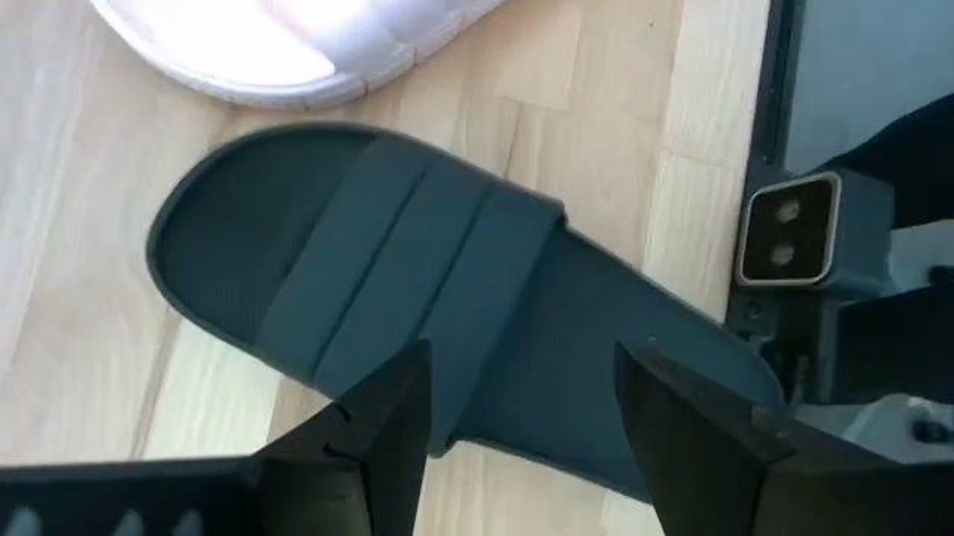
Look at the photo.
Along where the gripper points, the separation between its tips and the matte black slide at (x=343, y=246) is 0.053 metres.
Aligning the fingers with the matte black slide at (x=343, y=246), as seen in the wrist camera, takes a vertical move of 0.010 metres up.
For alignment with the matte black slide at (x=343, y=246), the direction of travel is left.
